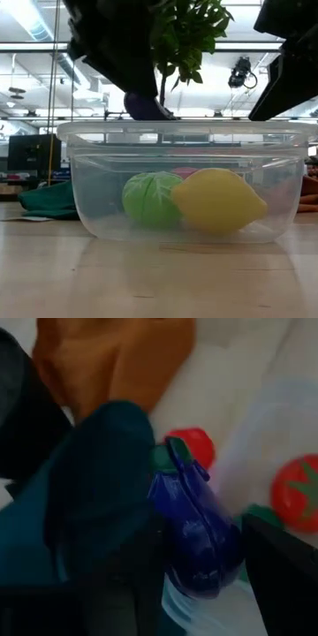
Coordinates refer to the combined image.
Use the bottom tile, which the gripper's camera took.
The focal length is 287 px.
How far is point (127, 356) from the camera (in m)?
0.248
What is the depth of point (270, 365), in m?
0.265
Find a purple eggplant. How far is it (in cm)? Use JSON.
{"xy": [194, 530], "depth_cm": 9.4}
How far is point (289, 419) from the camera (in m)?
0.247
